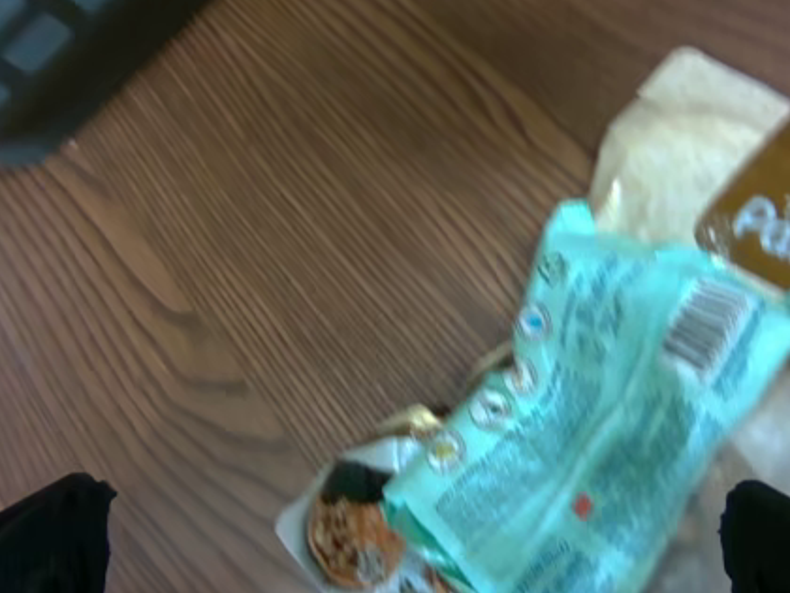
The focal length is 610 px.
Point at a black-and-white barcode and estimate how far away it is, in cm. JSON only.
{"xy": [710, 322], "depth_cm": 15.7}
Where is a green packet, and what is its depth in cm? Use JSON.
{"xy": [538, 497], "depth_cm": 17.1}
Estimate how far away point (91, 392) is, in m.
0.266
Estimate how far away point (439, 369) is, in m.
0.228
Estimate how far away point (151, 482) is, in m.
0.249
